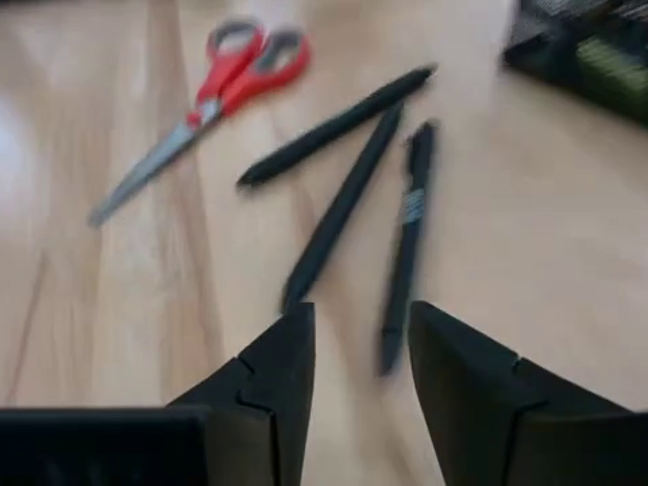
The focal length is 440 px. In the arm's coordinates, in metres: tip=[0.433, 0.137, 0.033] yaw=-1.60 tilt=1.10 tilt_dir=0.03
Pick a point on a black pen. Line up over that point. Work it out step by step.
Black pen: at (394, 309)
Where the gripper would land: (363, 390)
Gap right in the picture: about 0.013 m
Gap up in the picture: about 0.027 m
Picture right, in the arm's axes = (cos(yaw), sin(yaw)) = (cos(-1.60), sin(-1.60)) = (-0.029, -1.000)
Picture up, in the arm's axes = (-sin(yaw), cos(yaw)) = (1.000, -0.029)
Move = gap right * picture right + gap up * picture up = 0.013 * (-0.029, -1.000) + 0.027 * (1.000, -0.029) = (0.027, -0.014) m
Target = tip + move = (0.433, 0.137) + (0.027, -0.014) = (0.460, 0.123) m
Distance to move = sqrt(0.027^2 + (-0.014)^2) = 0.030 m
Lined up before moving (within 0.02 m)? 0.030 >= 0.02, so no
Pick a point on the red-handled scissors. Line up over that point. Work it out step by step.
Red-handled scissors: at (259, 61)
Where the gripper would land: (363, 390)
Gap right in the picture: about -0.052 m
Gap up in the picture: about 0.212 m
Picture right, in the arm's axes = (cos(yaw), sin(yaw)) = (cos(-1.60), sin(-1.60)) = (-0.029, -1.000)
Picture up, in the arm's axes = (-sin(yaw), cos(yaw)) = (1.000, -0.029)
Move = gap right * picture right + gap up * picture up = -0.052 * (-0.029, -1.000) + 0.212 * (1.000, -0.029) = (0.214, 0.046) m
Target = tip + move = (0.433, 0.137) + (0.214, 0.046) = (0.647, 0.183) m
Distance to move = sqrt(0.214^2 + 0.046^2) = 0.219 m
Lined up before moving (within 0.02 m)? 0.219 >= 0.02, so no
